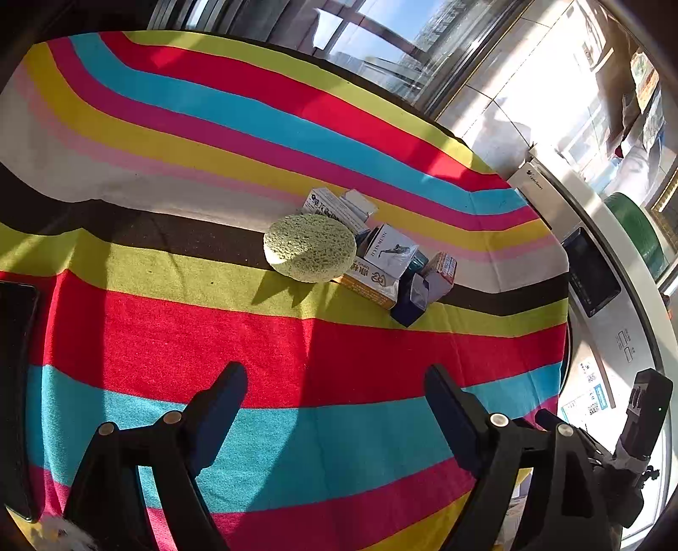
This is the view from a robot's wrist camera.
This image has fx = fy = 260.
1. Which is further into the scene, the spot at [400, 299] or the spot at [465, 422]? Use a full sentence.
Given the spot at [400, 299] and the spot at [465, 422], the farther one from the lens is the spot at [400, 299].
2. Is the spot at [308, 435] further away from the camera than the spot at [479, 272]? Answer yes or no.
No.
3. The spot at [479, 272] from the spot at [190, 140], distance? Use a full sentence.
The spot at [190, 140] lies at a distance from the spot at [479, 272] of about 486 millimeters.
